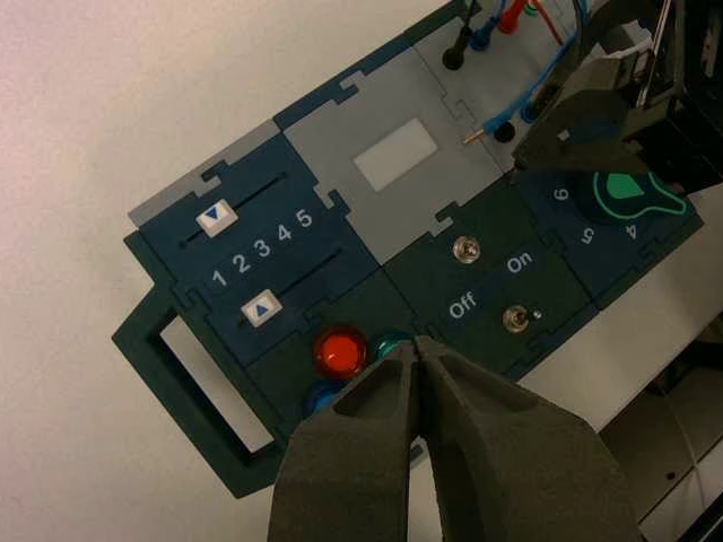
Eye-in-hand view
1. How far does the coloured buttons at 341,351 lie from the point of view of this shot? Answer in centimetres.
It's about 28.7 centimetres away.
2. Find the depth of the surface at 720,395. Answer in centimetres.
The surface at 720,395 sits about 53.8 centimetres away.
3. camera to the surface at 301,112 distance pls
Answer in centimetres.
Roughly 29.9 centimetres.
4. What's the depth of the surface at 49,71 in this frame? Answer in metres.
The camera is 0.364 metres from the surface at 49,71.
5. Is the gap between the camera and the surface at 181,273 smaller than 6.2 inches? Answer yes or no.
no
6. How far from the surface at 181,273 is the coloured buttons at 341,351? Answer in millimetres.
It's about 103 millimetres.
